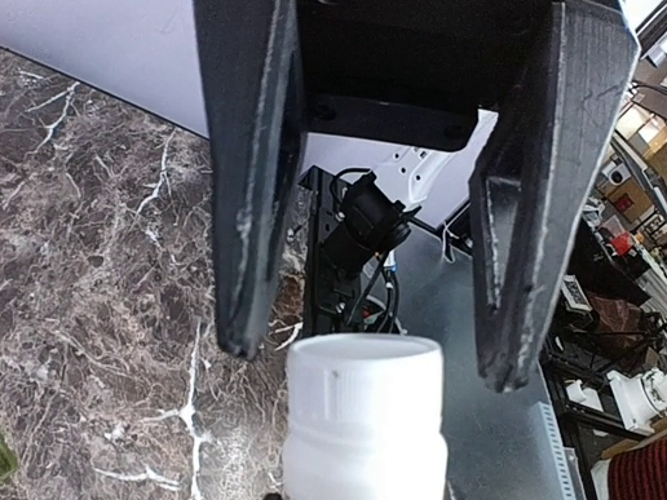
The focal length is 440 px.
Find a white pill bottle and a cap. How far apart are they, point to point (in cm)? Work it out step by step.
White pill bottle: at (366, 452), depth ≈ 7.0 cm
Cap: at (362, 385), depth ≈ 7.0 cm
Offset across the image ≈ 1.2 cm
Depth offset = 7.0 − 7.0 = 0.0 cm
Straight-line distance = √(offset across the image² + depth offset²) = √(1.2² + 0.0²) = 1.2 cm
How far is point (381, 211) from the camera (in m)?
0.501
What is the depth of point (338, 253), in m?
0.573
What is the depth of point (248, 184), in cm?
7.2
